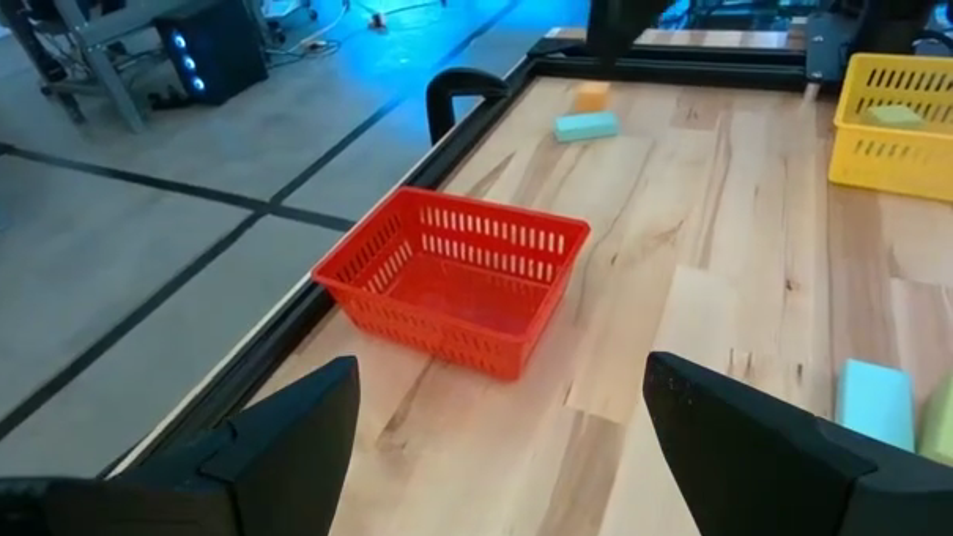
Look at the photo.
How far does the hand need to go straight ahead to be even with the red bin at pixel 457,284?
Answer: About 27.1 cm.
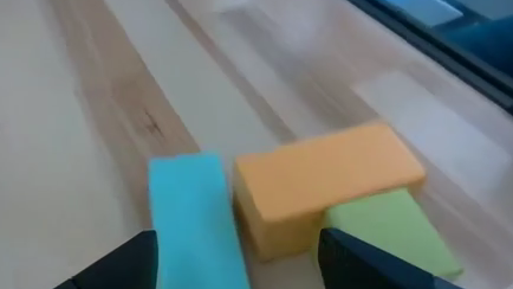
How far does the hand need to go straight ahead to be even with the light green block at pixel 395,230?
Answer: About 0.7 cm.
